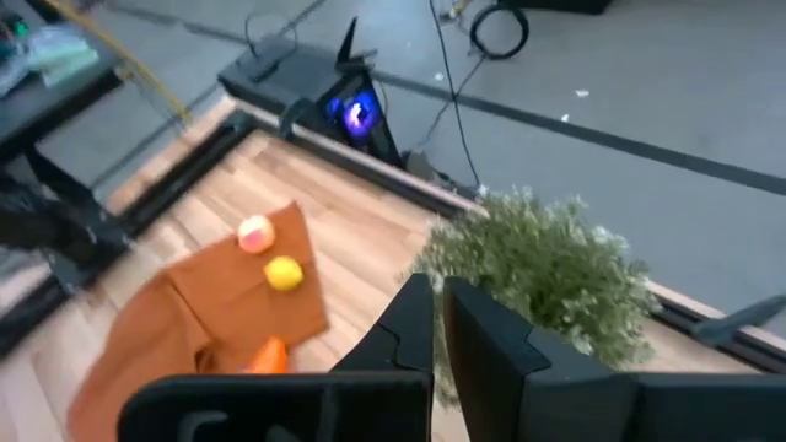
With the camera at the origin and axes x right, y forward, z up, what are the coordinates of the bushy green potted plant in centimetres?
(10.6, 26.5, -2.5)
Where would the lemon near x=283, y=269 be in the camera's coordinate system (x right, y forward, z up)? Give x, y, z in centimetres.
(-14.0, 52.6, -5.8)
